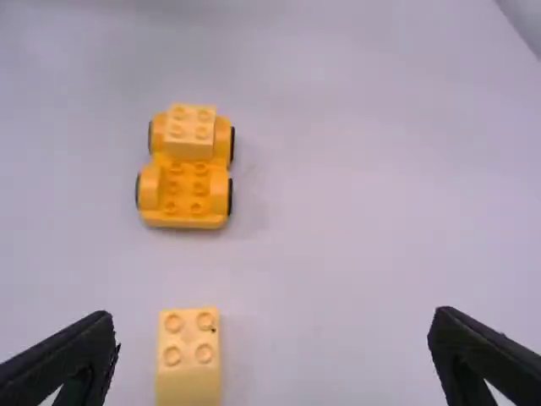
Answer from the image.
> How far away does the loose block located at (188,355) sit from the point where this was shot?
Approximately 17 centimetres.
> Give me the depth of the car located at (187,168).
Approximately 23 centimetres.
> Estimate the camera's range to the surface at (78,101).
Approximately 27 centimetres.
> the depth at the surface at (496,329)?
Approximately 22 centimetres.
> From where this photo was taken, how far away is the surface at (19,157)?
Approximately 24 centimetres.
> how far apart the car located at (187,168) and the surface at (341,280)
Approximately 13 centimetres.
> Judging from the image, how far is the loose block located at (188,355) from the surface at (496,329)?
Approximately 20 centimetres.
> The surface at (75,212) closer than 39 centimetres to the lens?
Yes.
